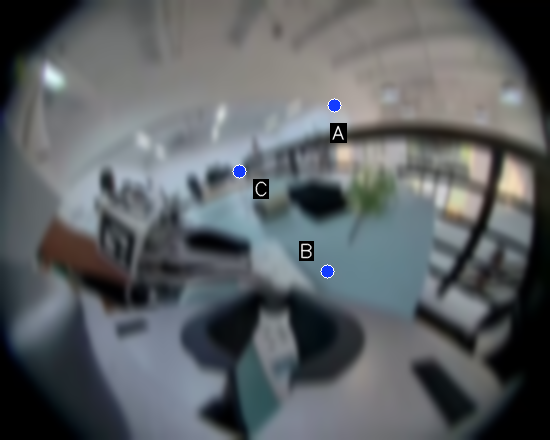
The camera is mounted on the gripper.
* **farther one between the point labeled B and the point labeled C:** The point labeled C.
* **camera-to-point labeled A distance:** 2.89 m.
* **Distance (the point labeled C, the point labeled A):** 4.39 m.
